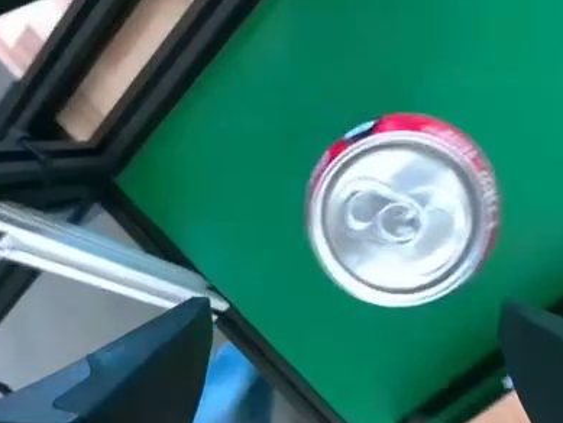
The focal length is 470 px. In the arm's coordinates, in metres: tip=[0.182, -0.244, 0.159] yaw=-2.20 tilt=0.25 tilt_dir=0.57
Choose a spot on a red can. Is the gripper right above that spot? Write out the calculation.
Red can: pixel (404, 210)
Going straight down, the gripper lands at: (376, 263)
Gap right in the picture ~ 0.008 m
Gap up in the picture ~ 0.017 m
Picture right, in the arm's axes = (cos(yaw), sin(yaw)) = (cos(-2.20), sin(-2.20)) = (-0.589, -0.808)
Picture up, in the arm's axes = (-sin(yaw), cos(yaw)) = (0.808, -0.589)
Move = gap right * picture right + gap up * picture up = 0.008 * (-0.589, -0.808) + 0.017 * (0.808, -0.589) = (0.009, -0.016) m
Goal = tip + move = (0.182, -0.244) + (0.009, -0.016) = (0.191, -0.260) m
Distance to move = sqrt(0.009**2 + (-0.016)**2) = 0.018 m
Lined up (within 0.02 m)? 0.018 < 0.02, so yes
